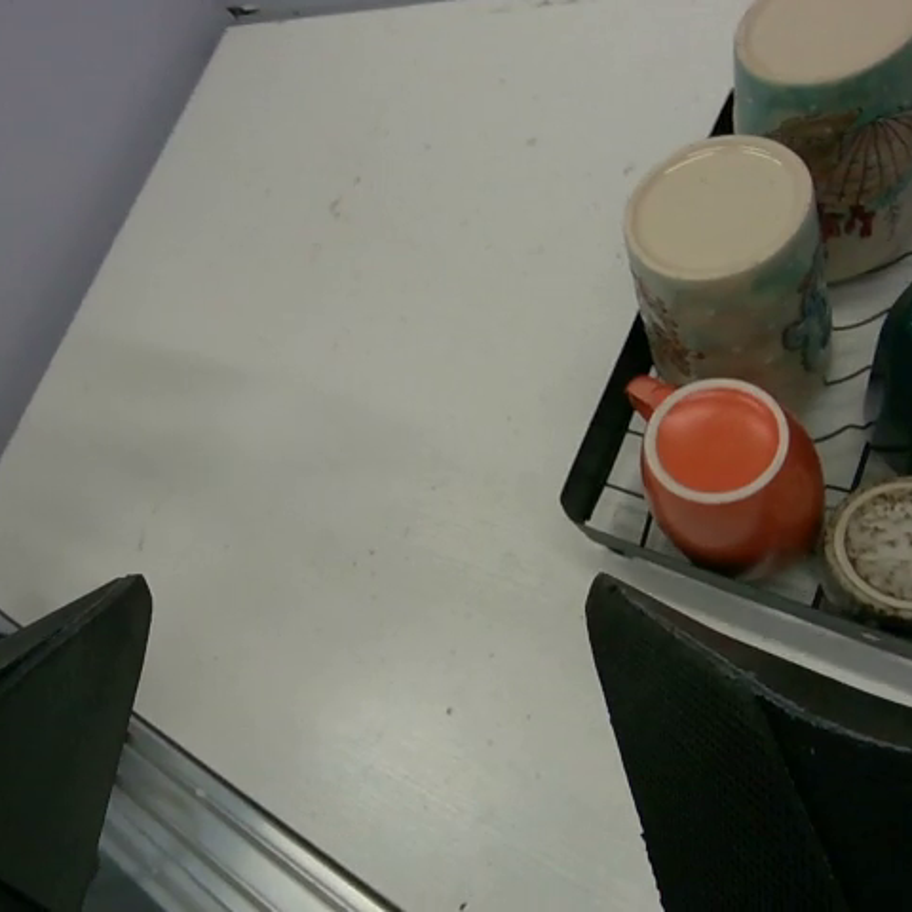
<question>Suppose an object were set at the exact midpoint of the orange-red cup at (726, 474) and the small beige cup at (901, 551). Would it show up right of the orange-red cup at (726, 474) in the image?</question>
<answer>yes</answer>
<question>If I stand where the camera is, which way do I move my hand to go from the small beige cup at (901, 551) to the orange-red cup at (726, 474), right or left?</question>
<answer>left</answer>
